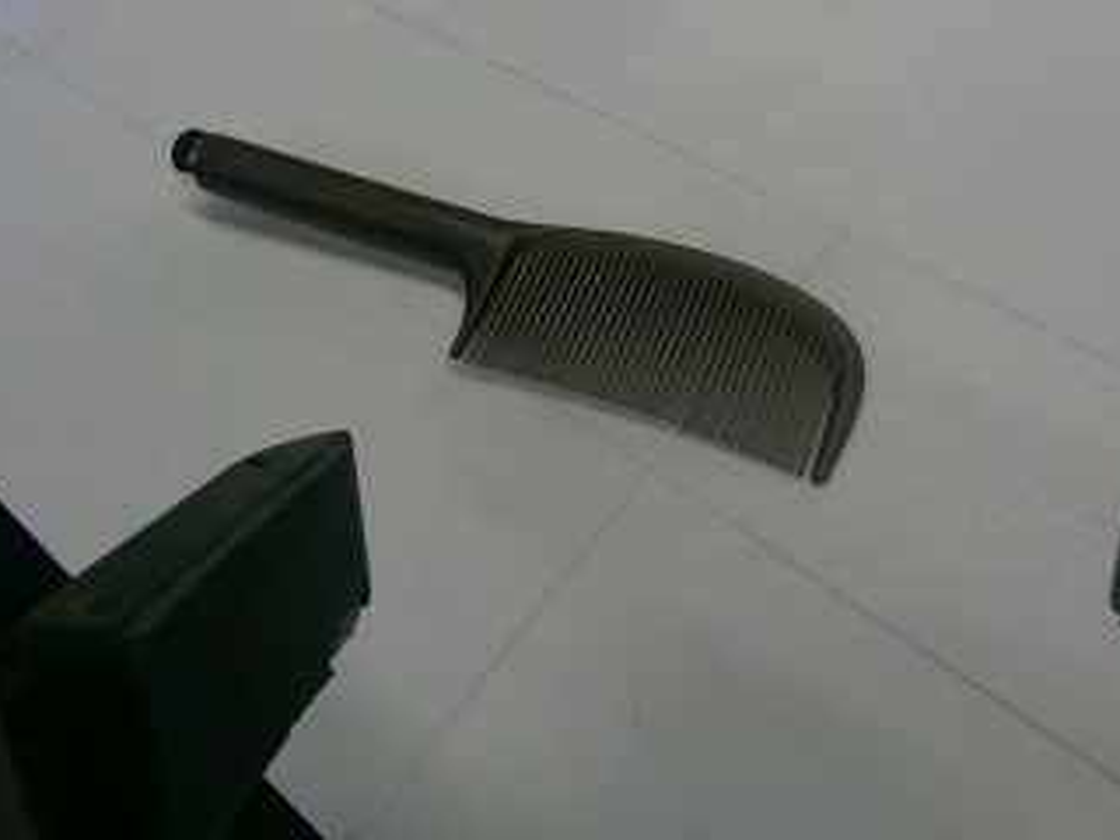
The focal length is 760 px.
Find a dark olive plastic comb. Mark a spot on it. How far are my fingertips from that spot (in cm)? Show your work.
Where the fingertips would meet: pixel (727, 463), depth ≈ 11.2 cm
Dark olive plastic comb: pixel (628, 320), depth ≈ 20.9 cm
Ahead = object depth - fingertip depth = 20.9 - 11.2 = 9.7 cm
Right of the fingertips ≈ -1.9 cm
Down from the fingertips ≈ -3.4 cm
Total distance = √(ahead² + right² + down²) = √(9.7² + (-1.9)² + (-3.4)²) = 10.5 cm
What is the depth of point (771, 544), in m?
0.185
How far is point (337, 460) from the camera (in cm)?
8.6
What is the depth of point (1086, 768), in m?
0.157
